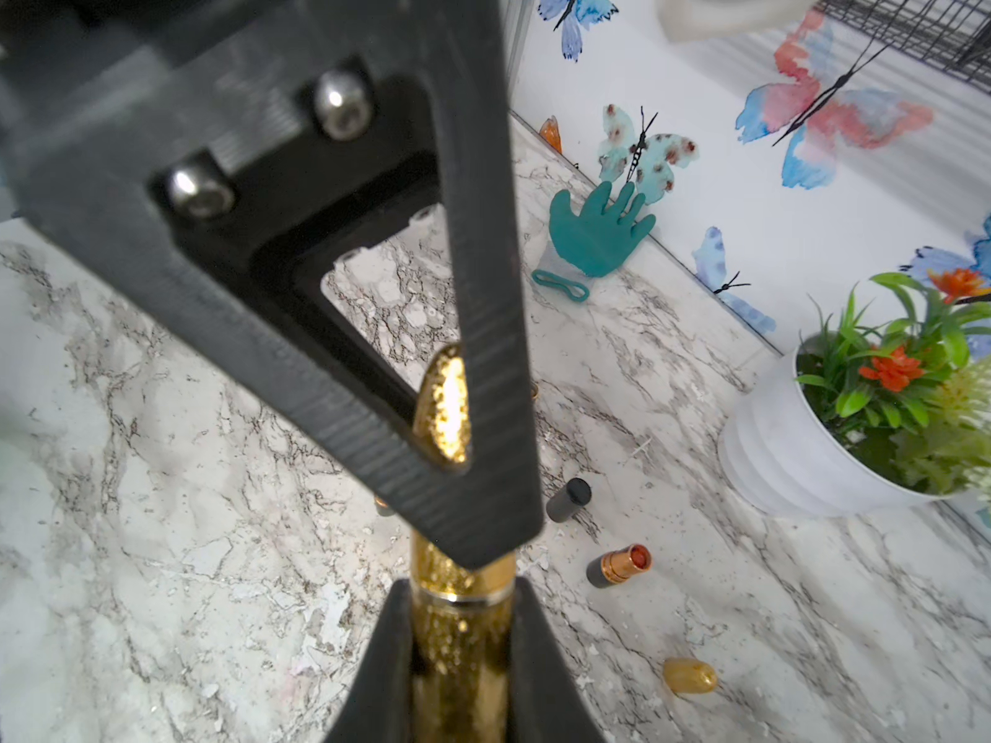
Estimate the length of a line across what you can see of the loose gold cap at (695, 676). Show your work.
Physical size ≈ 3.7 cm
Endpoints: (663, 676), (717, 676)
Apparent size = 717 − 663 = 54 px
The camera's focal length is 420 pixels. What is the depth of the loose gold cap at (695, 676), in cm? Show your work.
Distance from the camera = focal length × physical size / apparent size = 420 × 3.7 / 54 = 28.8 cm
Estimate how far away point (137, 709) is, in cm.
24.6
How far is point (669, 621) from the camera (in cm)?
31.3
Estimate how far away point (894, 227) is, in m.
0.39
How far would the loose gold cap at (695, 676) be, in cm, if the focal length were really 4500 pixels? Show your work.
Distance from the camera = focal length × physical size / apparent size = 4500 × 3.7 / 54 = 308.3 cm
